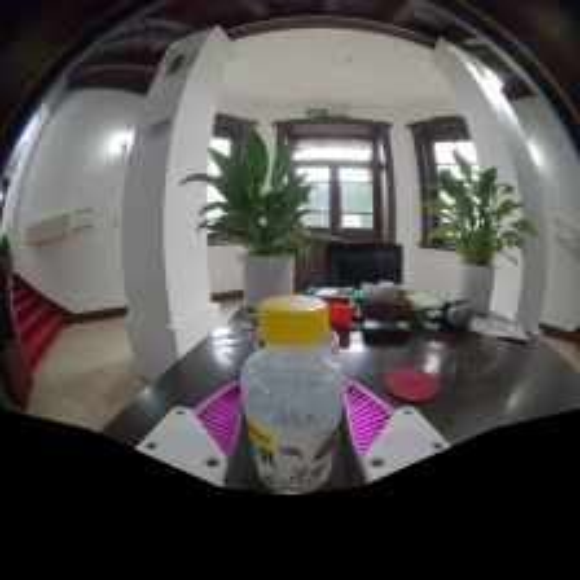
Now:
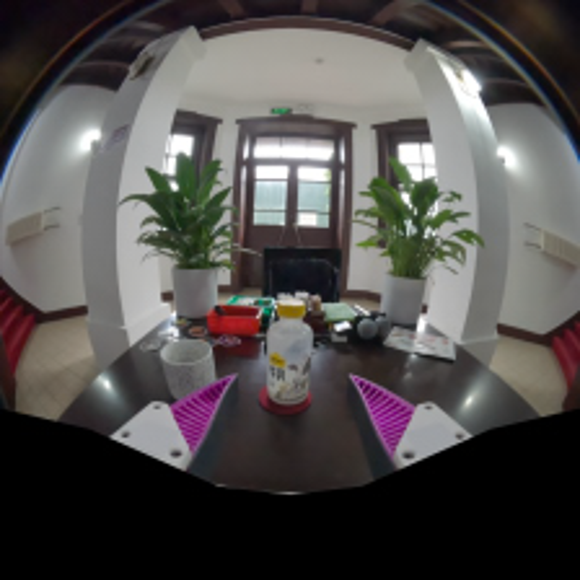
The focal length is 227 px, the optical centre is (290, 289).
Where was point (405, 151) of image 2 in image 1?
[440, 149]
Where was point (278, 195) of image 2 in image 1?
[321, 197]
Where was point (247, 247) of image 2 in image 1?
hidden
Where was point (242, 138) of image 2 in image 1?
[280, 141]
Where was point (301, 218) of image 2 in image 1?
[345, 220]
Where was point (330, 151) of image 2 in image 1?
[368, 151]
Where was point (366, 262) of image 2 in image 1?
[413, 262]
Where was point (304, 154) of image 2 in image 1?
[343, 155]
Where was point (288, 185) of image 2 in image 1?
[330, 186]
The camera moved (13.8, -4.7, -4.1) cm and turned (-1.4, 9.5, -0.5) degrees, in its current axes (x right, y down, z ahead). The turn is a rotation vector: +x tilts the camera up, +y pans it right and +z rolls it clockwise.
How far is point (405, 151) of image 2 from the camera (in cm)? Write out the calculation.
Same point in image 1: (440, 149)
Lens distortion: too large to triangulate
Estimated depth ~ 279.2 cm
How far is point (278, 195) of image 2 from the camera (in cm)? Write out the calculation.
Same point in image 1: (321, 197)
Lens distortion: too large to triangulate
Estimated depth ~ 359.3 cm
